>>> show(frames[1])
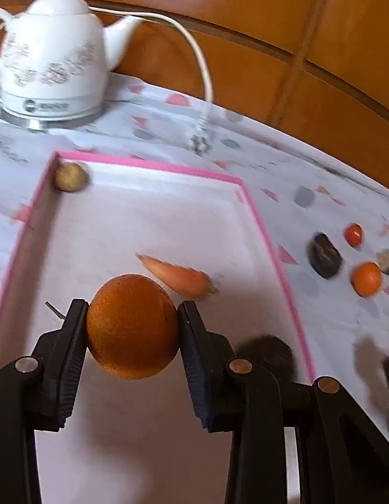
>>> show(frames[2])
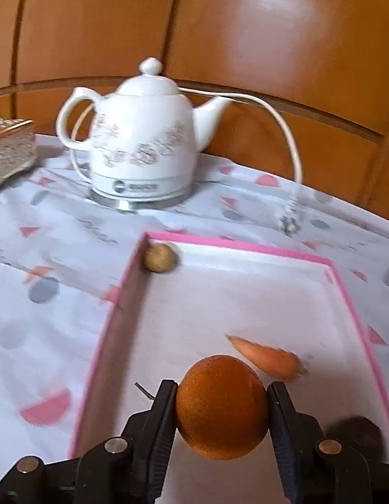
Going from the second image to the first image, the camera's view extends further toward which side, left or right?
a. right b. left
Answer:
a
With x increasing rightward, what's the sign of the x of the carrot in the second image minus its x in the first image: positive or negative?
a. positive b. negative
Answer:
a
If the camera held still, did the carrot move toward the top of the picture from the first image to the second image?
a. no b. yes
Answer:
a
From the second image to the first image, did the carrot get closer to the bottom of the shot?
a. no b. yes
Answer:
a
